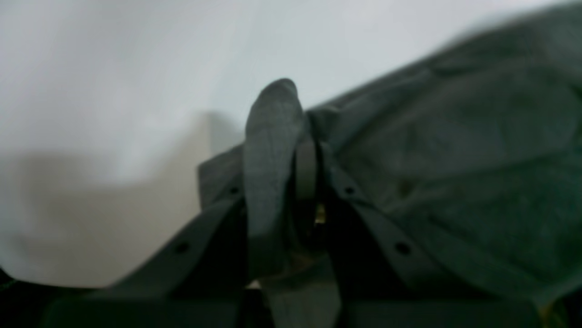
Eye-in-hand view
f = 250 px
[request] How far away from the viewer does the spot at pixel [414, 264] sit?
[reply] 58 mm.
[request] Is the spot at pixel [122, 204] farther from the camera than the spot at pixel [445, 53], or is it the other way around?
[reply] The spot at pixel [122, 204].
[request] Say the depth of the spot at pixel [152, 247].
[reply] 186 mm.
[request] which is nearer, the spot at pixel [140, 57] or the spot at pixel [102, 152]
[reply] The spot at pixel [140, 57].
